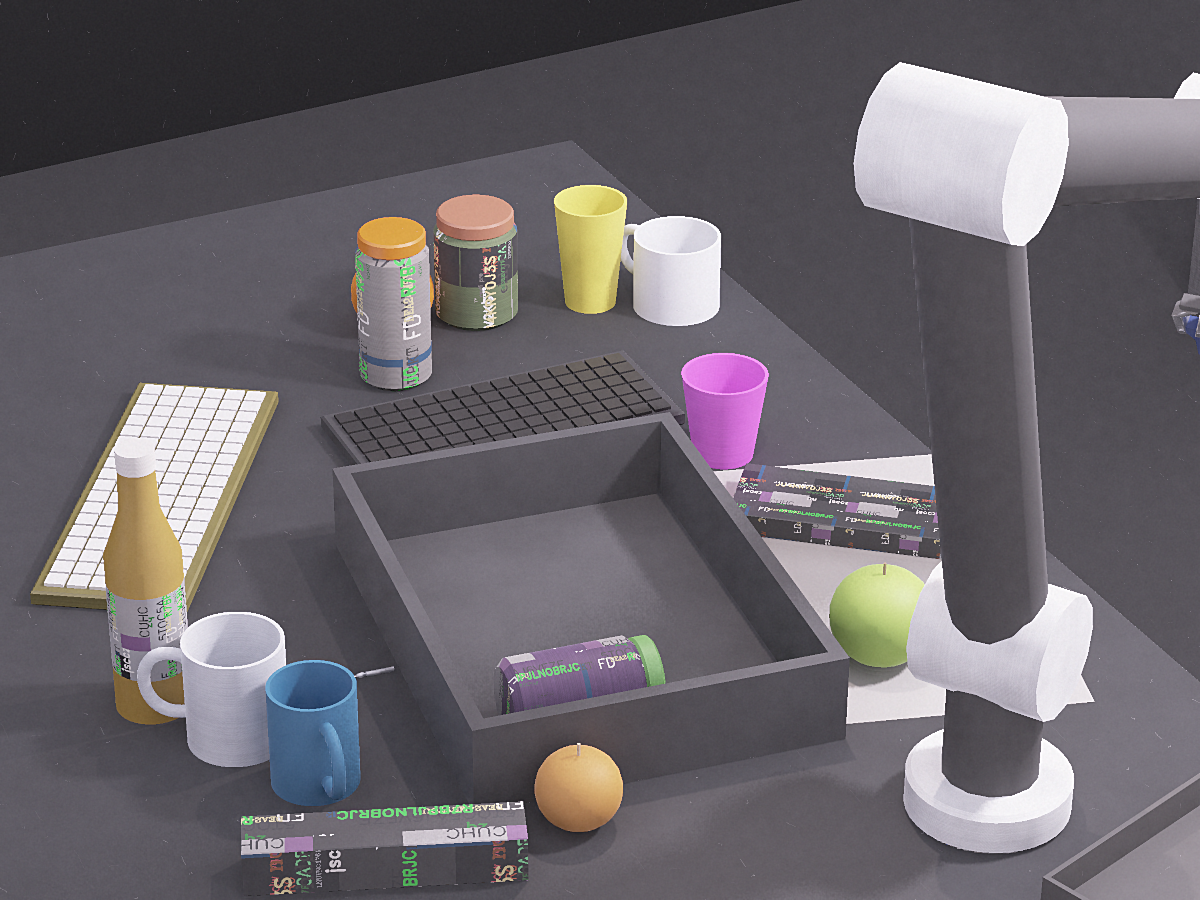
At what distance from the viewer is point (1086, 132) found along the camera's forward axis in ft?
6.982

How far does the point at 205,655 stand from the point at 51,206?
7.817 ft

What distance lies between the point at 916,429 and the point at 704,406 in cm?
142.1

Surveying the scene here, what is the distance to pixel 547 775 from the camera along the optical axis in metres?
2.368

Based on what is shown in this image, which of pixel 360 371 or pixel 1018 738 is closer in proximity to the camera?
pixel 1018 738

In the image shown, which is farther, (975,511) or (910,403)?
(910,403)

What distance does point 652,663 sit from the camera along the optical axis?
2.475 metres

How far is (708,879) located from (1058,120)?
64.3 cm

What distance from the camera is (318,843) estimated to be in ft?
7.595

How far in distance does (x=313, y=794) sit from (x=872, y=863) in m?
0.419

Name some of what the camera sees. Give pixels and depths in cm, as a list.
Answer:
- keyboard (189, 477): 280.0 cm
- box (840, 510): 274.8 cm

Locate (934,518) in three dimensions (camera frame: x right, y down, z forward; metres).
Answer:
(0.283, 0.058, 2.737)

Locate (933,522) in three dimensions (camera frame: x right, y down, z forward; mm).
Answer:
(282, 61, 2731)

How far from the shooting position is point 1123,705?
2.536 meters

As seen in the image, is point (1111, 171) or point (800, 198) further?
point (800, 198)

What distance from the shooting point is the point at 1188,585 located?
3874 millimetres

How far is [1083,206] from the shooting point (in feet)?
15.650

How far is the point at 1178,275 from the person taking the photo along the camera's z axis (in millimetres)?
4578
